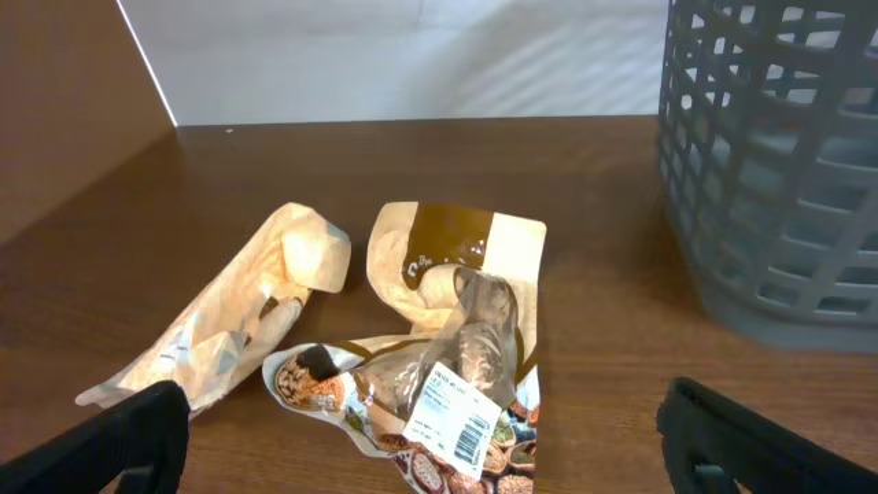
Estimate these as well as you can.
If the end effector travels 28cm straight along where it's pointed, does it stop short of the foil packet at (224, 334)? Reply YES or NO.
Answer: NO
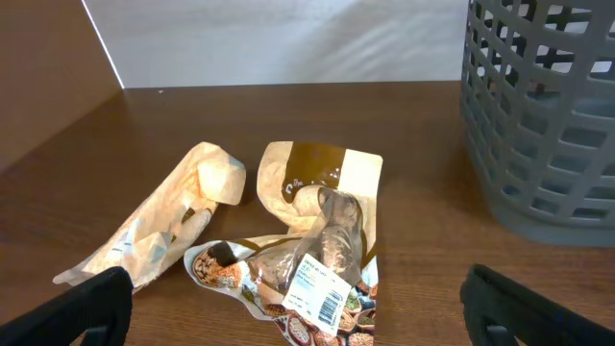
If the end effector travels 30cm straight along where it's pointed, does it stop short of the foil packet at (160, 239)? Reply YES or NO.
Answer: NO
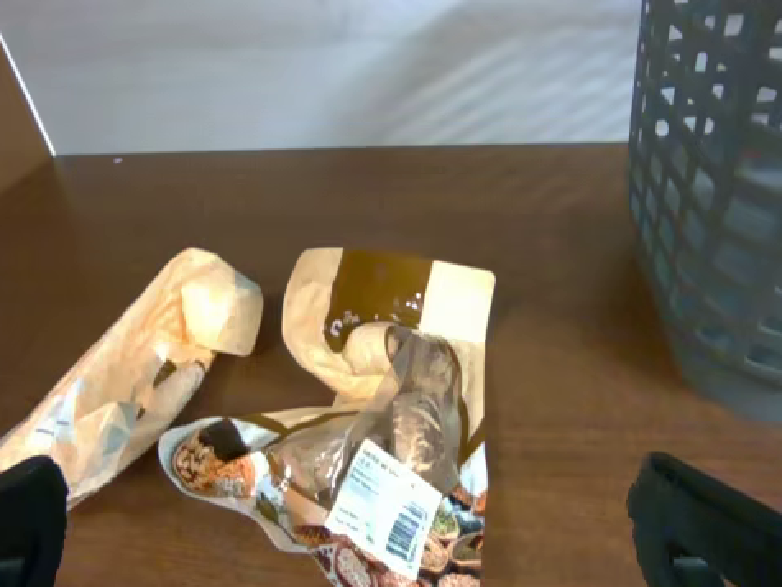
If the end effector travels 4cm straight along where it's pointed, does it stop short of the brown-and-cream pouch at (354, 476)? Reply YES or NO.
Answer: YES
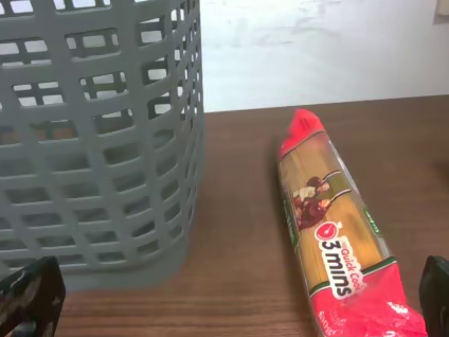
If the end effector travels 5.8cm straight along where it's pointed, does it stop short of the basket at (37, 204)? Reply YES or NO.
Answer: YES
